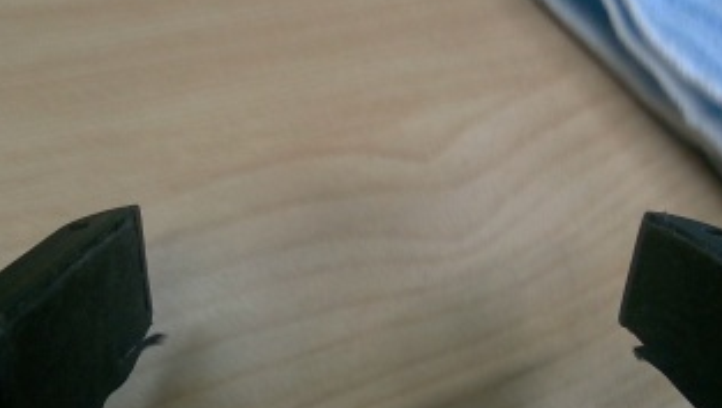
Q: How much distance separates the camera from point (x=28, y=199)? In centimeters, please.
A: 12.4 cm
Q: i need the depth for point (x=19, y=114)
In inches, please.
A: 5.4 in
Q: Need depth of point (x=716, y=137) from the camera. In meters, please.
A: 0.154 m
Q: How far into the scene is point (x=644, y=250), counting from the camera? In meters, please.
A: 0.087 m
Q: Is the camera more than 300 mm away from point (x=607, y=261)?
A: no
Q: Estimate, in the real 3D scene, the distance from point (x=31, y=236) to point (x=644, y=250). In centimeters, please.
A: 13.4 cm
